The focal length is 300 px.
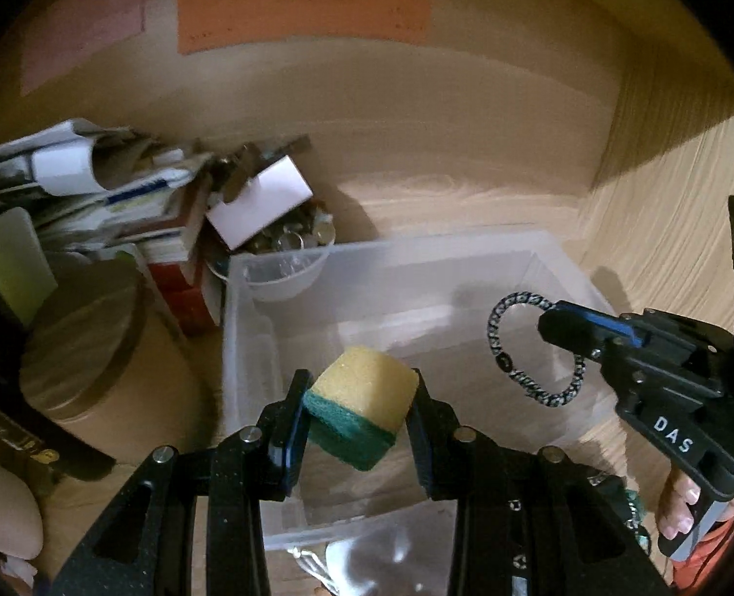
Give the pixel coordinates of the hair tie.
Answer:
(535, 358)

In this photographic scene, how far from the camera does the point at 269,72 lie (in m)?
0.177

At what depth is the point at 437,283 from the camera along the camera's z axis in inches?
9.29

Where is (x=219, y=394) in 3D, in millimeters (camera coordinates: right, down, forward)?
(-104, 68, 186)

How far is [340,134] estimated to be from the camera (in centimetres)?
23.6

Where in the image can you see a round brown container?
[86, 348]

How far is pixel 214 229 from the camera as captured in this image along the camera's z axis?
198 mm

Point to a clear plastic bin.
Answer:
(242, 339)

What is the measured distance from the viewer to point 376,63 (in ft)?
0.636

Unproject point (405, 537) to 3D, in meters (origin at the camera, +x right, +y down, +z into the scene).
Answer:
(0.023, 0.138, 0.131)

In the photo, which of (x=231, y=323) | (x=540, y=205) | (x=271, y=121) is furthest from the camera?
(x=540, y=205)

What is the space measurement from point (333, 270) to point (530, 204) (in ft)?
1.010

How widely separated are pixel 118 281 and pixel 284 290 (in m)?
0.113

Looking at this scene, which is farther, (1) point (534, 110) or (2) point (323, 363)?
(1) point (534, 110)

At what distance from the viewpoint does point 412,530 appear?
13.5 cm

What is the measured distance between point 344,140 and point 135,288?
0.686 ft

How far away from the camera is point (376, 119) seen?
0.764ft

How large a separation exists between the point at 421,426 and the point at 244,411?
0.078 metres

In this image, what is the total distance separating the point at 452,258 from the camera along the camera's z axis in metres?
0.219

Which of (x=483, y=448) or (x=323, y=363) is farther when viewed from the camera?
(x=323, y=363)

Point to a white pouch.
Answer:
(383, 573)
